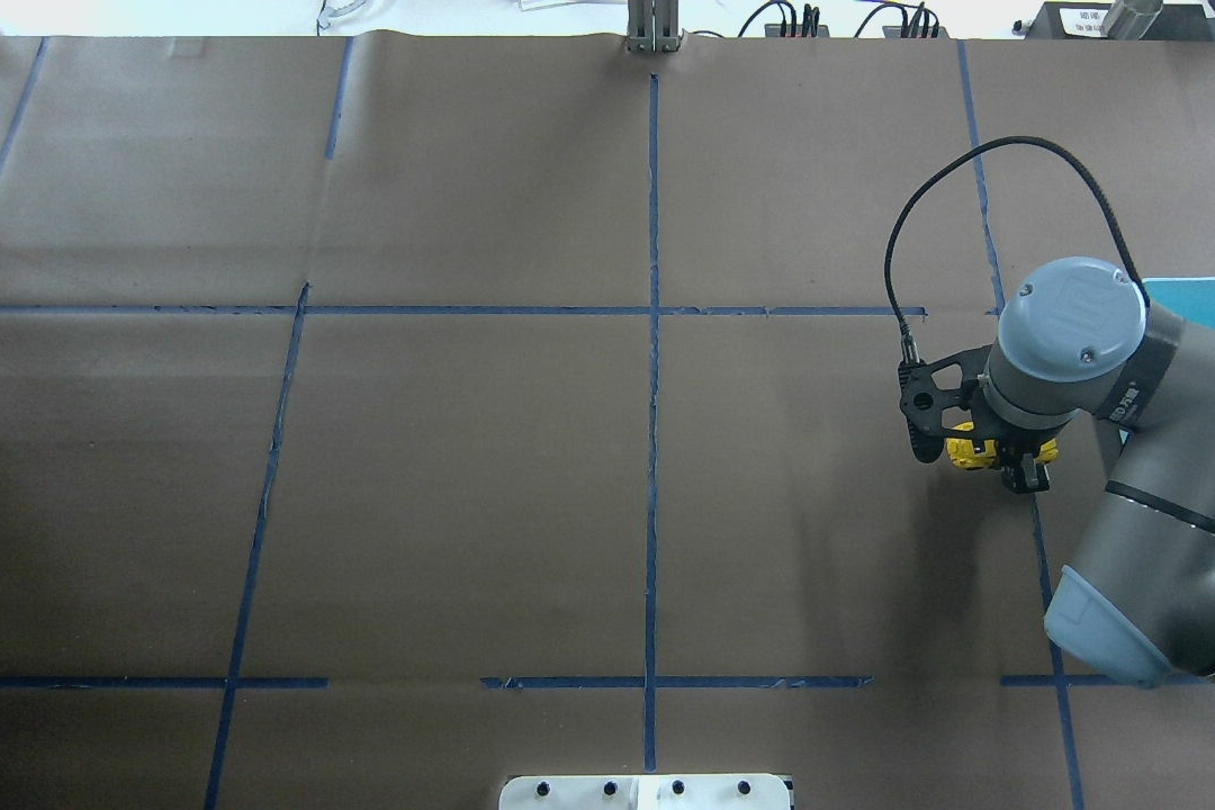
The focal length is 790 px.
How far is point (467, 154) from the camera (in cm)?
97.4
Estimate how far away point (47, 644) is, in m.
0.760
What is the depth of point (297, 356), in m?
0.869
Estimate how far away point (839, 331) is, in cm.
89.1
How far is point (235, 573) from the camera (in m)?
0.791
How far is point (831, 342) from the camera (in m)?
0.887
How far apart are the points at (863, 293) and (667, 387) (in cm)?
25.5
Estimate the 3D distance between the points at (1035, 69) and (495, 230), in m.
0.727
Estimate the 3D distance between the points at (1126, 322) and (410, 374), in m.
0.687
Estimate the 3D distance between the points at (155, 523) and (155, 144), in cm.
48.9
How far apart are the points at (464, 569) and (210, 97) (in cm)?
70.0
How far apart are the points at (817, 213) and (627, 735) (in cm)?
61.7
